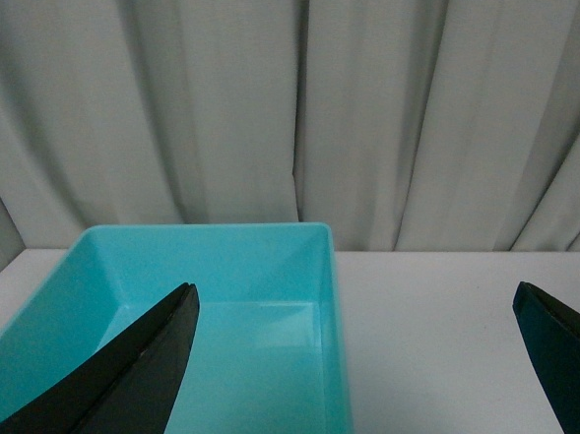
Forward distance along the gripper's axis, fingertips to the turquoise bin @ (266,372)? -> 16.0 cm.
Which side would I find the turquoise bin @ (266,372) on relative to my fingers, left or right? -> Left.
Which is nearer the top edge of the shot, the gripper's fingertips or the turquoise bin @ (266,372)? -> The gripper's fingertips.
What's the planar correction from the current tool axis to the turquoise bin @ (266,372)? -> Left: 5.4 cm, down: 24.9 cm.
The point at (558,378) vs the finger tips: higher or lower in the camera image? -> Lower.
